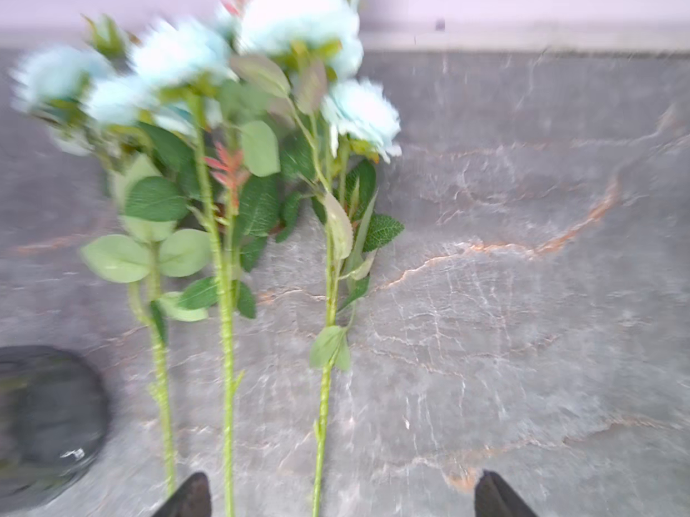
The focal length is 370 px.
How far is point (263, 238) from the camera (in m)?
0.272
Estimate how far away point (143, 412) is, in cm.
28.3
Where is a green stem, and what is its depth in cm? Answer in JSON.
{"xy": [221, 255], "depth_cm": 25.4}
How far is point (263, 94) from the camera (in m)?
0.245
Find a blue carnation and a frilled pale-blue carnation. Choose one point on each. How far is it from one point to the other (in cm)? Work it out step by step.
Blue carnation: at (50, 72), depth ≈ 28.2 cm
Frilled pale-blue carnation: at (358, 111), depth ≈ 23.8 cm
Gap in the image plane ≈ 23.5 cm
Depth gap = 28.2 - 23.8 = 4.4 cm
Distance = sqrt(gap in the image plane^2 + depth gap^2) = sqrt(23.5^2 + 4.4^2) = 23.9 cm
